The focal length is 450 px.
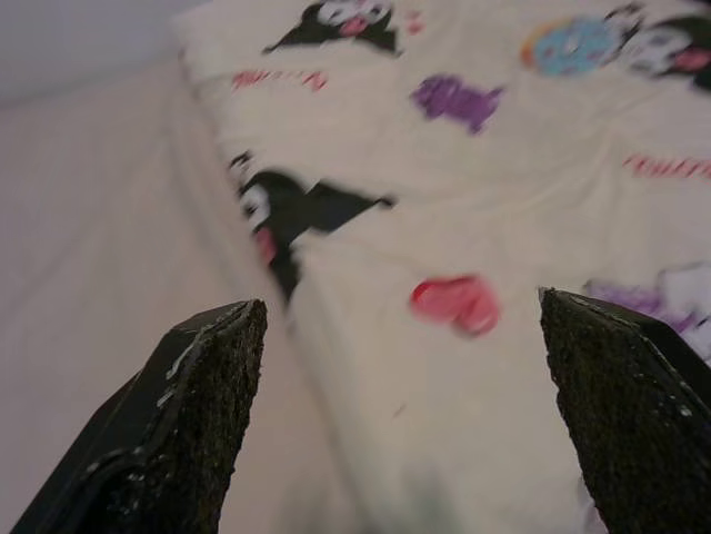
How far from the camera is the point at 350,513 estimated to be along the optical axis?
12.92 inches

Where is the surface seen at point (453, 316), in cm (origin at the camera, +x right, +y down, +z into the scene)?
(7.3, 3.7, 35.6)

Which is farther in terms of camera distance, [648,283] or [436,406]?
[648,283]

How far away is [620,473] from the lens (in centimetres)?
7.4

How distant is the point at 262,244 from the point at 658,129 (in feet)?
1.394

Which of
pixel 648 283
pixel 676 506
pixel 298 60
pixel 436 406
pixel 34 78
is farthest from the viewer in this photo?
pixel 34 78

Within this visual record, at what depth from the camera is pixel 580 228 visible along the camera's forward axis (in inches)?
15.66

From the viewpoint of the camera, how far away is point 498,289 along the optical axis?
14.42 inches

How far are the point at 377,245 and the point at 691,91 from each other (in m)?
0.396

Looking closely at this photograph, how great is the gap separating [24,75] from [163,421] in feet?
3.315

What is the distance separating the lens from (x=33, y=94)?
824 mm

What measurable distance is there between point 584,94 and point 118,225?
0.574 meters

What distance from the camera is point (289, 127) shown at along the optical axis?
533 millimetres

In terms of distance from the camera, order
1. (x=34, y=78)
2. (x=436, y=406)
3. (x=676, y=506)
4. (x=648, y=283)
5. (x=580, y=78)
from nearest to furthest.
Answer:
(x=676, y=506) < (x=436, y=406) < (x=648, y=283) < (x=580, y=78) < (x=34, y=78)

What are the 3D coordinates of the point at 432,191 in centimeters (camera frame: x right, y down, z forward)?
(7.1, -7.5, 44.8)

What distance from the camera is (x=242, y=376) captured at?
3.71 inches

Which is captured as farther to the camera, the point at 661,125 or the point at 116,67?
the point at 116,67

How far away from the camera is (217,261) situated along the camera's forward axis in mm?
488

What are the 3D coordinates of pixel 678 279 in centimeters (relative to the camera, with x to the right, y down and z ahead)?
(24.8, 0.9, 35.4)

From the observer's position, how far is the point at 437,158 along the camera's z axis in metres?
0.476

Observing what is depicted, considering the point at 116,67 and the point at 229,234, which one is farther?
the point at 116,67

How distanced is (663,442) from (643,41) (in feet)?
2.158

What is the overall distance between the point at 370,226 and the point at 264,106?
24.7 cm
